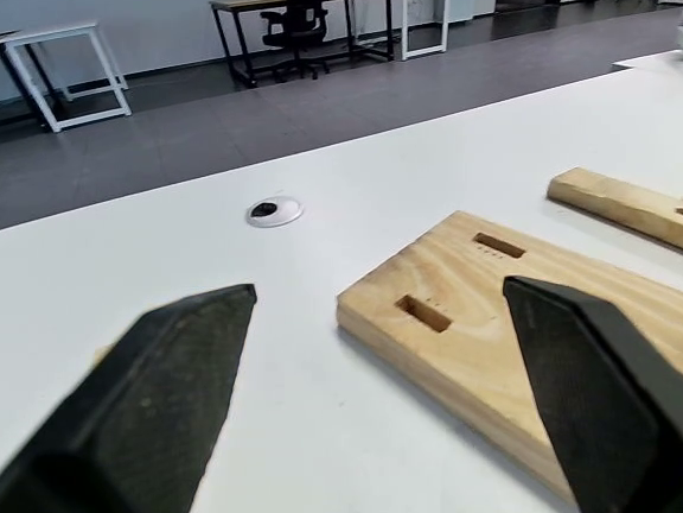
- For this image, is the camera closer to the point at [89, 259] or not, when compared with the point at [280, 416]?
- no
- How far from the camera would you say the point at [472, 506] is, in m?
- 0.153 m
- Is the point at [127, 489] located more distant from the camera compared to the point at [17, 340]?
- no
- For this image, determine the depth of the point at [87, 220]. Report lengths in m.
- 0.386 m
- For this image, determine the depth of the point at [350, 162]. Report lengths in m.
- 0.451 m
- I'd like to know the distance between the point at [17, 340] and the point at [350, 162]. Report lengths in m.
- 0.357 m
